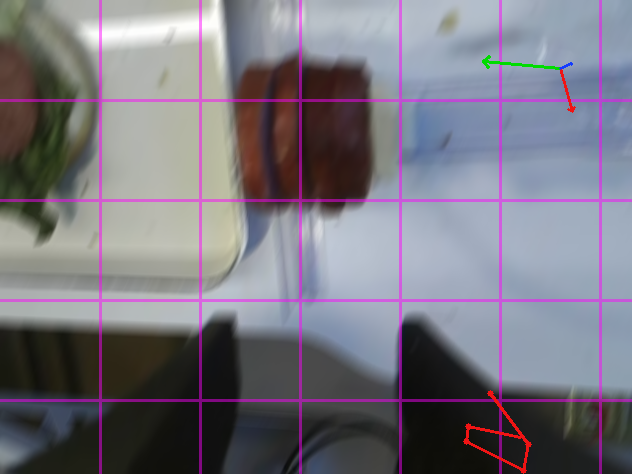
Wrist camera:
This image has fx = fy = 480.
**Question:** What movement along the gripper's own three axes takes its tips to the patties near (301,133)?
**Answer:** Left: 6 mm / up: 31 mm / forward: 83 mm.

